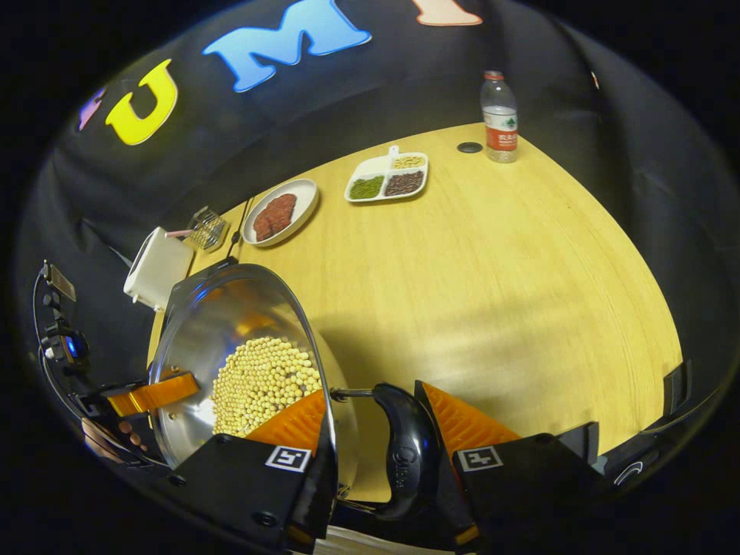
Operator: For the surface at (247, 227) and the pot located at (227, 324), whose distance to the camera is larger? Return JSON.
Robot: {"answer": "surface at (247, 227)"}
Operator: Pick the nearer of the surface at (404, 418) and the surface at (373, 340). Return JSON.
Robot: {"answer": "surface at (404, 418)"}
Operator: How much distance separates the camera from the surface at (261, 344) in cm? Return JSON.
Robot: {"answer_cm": 21.9}
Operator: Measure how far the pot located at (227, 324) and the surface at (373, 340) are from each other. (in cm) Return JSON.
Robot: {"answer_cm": 17.2}
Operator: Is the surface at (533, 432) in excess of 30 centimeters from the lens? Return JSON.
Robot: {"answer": false}
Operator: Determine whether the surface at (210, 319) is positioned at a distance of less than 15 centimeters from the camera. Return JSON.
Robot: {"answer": false}
